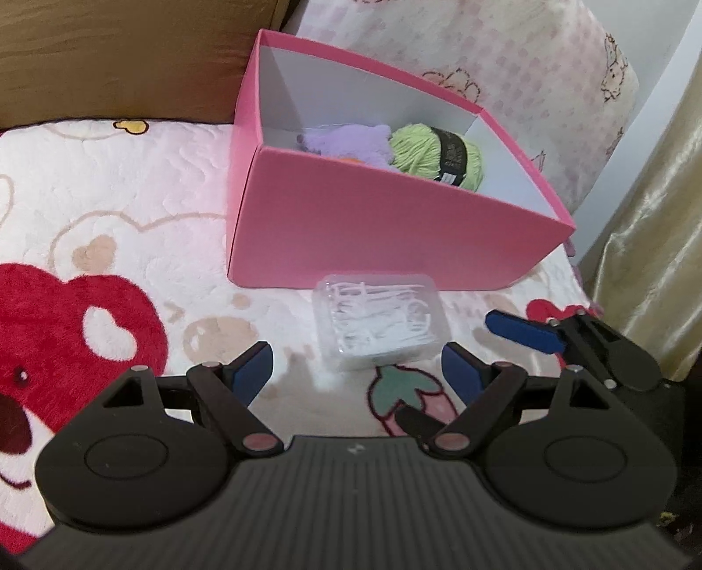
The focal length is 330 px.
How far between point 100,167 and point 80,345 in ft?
0.508

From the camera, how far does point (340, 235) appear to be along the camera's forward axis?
185 millimetres

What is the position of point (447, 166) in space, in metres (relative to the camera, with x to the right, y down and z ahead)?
(0.097, -0.109, 0.320)

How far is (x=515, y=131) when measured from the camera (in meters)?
0.395

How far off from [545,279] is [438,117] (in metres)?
0.244

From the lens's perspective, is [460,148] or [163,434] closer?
[163,434]

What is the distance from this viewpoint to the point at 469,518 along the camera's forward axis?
39mm

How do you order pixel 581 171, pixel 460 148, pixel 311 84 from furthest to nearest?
1. pixel 581 171
2. pixel 460 148
3. pixel 311 84

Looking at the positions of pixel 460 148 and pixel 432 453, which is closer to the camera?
pixel 432 453

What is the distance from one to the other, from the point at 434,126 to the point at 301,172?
286mm

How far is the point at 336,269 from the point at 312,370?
0.220 ft

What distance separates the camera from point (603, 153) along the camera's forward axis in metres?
0.468

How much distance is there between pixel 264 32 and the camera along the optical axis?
229 millimetres

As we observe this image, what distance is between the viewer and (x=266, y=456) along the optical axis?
5.7 centimetres

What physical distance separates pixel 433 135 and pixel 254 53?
0.639 ft

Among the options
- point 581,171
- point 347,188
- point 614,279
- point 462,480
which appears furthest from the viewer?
point 614,279

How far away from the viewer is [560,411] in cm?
6.3

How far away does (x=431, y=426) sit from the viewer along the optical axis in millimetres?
200

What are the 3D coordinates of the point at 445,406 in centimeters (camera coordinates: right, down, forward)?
(6.6, 9.9, 21.7)

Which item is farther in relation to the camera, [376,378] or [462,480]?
[376,378]

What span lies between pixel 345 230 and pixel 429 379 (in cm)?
12.8

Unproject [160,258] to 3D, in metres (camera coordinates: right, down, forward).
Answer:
(-0.130, -0.008, 0.194)

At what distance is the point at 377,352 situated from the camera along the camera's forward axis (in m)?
0.198
